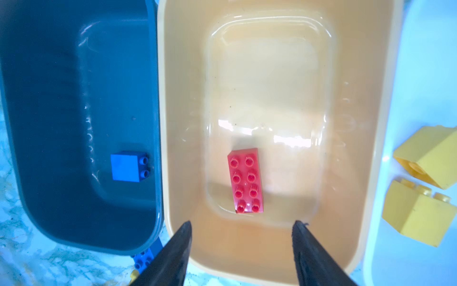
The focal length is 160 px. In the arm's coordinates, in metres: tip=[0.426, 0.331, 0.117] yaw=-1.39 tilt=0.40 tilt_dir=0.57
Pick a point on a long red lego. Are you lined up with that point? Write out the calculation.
Long red lego: at (243, 159)
Going straight down, the gripper lands at: (249, 183)
Error right in the image ≈ -0.006 m
Error up in the image ≈ 0.023 m
Image right, in the arm's axes = (cos(yaw), sin(yaw)) = (cos(-1.39), sin(-1.39)) = (0.180, -0.984)
Image up, in the arm's axes = (-sin(yaw), cos(yaw)) = (0.984, 0.180)
Move = error right × image right + error up × image up = -0.006 × (0.180, -0.984) + 0.023 × (0.984, 0.180) = (0.022, 0.010) m
New position = tip + move = (0.426, 0.331) + (0.022, 0.010) = (0.448, 0.341) m
Distance to move = √(0.022² + 0.010²) = 0.024 m
Lined up (within 0.02 m)? 0.024 ≥ 0.02, so no
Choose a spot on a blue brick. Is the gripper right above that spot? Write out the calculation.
Blue brick: at (129, 168)
Going straight down, the gripper lands at: (249, 183)
Error right in the image ≈ -0.148 m
Error up in the image ≈ 0.008 m
Image right, in the arm's axes = (cos(yaw), sin(yaw)) = (cos(-1.39), sin(-1.39)) = (0.180, -0.984)
Image up, in the arm's axes = (-sin(yaw), cos(yaw)) = (0.984, 0.180)
Move = error right × image right + error up × image up = -0.148 × (0.180, -0.984) + 0.008 × (0.984, 0.180) = (-0.019, 0.147) m
New position = tip + move = (0.426, 0.331) + (-0.019, 0.147) = (0.407, 0.478) m
Distance to move = √((-0.019)² + 0.147²) = 0.148 m
Lined up (within 0.02 m)? 0.148 ≥ 0.02, so no
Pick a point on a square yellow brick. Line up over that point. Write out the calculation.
Square yellow brick: at (426, 155)
Going straight down, the gripper lands at: (249, 183)
Error right in the image ≈ 0.149 m
Error up in the image ≈ 0.034 m
Image right, in the arm's axes = (cos(yaw), sin(yaw)) = (cos(-1.39), sin(-1.39)) = (0.180, -0.984)
Image up, in the arm's axes = (-sin(yaw), cos(yaw)) = (0.984, 0.180)
Move = error right × image right + error up × image up = 0.149 × (0.180, -0.984) + 0.034 × (0.984, 0.180) = (0.060, -0.140) m
New position = tip + move = (0.426, 0.331) + (0.060, -0.140) = (0.486, 0.191) m
Distance to move = √(0.060² + (-0.140)²) = 0.152 m
Lined up before the move (within 0.02 m)? 0.152 ≥ 0.02, so no
